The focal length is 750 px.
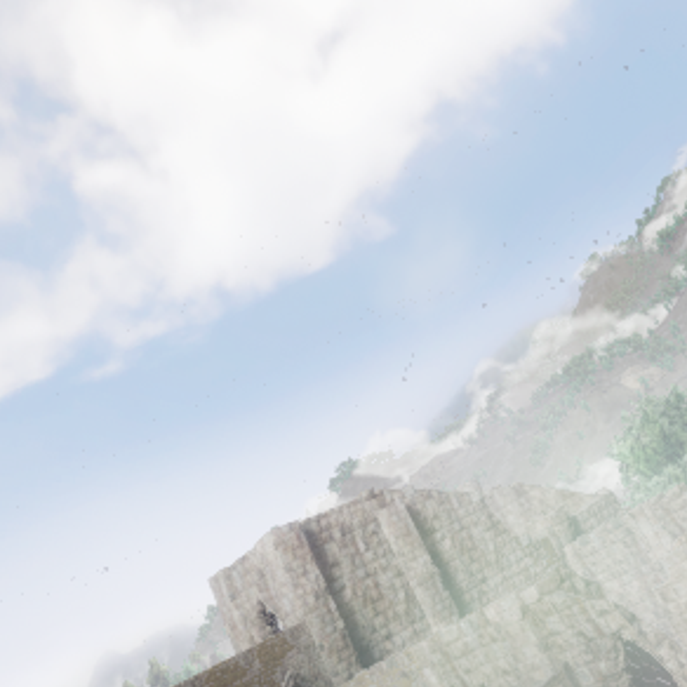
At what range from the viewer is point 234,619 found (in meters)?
31.6

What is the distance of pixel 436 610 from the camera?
30.1 m

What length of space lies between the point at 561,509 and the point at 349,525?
12.2 metres

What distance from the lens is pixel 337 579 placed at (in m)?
29.3

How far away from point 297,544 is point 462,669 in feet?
28.8

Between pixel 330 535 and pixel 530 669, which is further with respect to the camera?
pixel 330 535

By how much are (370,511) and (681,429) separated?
25.2m

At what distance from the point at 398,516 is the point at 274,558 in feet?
19.1

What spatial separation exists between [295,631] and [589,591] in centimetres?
1090

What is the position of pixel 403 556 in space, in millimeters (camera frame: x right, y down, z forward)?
(2686, 8799, 30792)

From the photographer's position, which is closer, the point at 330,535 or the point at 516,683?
the point at 516,683

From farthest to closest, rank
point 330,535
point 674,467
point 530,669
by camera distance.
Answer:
point 674,467
point 330,535
point 530,669

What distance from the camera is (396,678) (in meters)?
24.6

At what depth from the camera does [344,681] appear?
2698cm

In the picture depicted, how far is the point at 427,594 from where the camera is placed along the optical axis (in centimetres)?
3032

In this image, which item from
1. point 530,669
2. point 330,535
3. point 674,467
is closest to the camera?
point 530,669

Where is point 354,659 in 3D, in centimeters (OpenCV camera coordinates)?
(61, 1154, 2755)

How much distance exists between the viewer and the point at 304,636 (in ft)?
89.4

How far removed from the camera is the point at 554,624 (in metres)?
19.2

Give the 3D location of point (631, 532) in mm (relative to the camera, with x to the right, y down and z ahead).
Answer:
(13371, 8794, 32911)

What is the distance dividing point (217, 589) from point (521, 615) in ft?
53.7

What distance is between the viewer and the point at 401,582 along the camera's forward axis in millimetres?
30526
